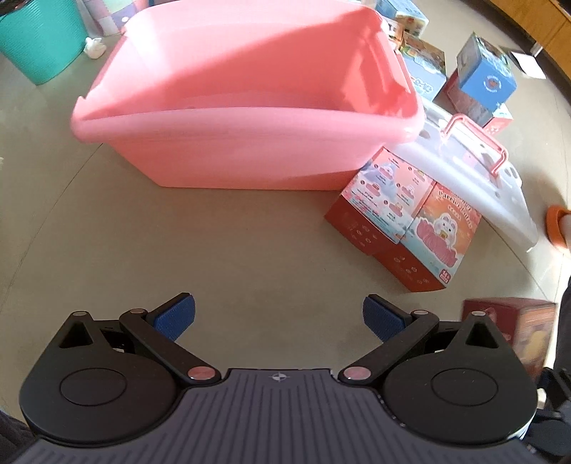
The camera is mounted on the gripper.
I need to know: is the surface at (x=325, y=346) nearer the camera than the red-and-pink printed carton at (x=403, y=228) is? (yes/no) no
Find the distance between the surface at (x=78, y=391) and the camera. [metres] 0.042 m
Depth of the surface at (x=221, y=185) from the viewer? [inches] 11.5 in
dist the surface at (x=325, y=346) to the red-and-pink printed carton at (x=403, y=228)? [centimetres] 14.8 cm
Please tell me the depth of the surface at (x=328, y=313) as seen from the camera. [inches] 10.8 in
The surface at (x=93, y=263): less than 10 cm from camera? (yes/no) no
